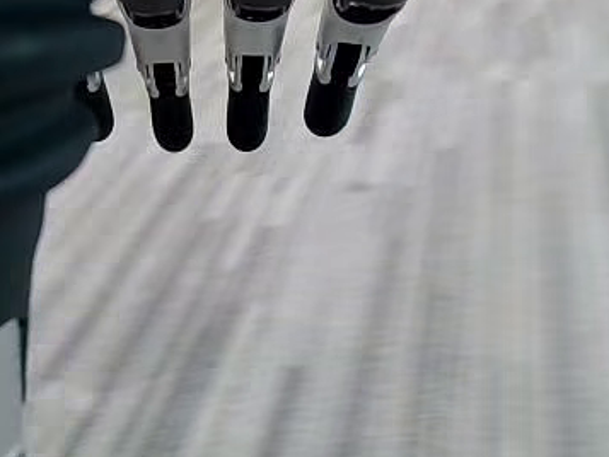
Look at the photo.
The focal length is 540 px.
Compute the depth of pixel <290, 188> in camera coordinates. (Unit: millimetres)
I'd estimate 797 millimetres.

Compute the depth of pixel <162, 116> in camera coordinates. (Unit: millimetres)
I'd estimate 175 millimetres.

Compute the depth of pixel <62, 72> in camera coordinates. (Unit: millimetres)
I'd estimate 56 millimetres.

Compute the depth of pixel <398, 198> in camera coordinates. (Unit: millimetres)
I'd estimate 761 millimetres.

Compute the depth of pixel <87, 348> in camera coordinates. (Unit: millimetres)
I'd estimate 606 millimetres.

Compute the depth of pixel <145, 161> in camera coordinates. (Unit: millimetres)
I'd estimate 886 millimetres.

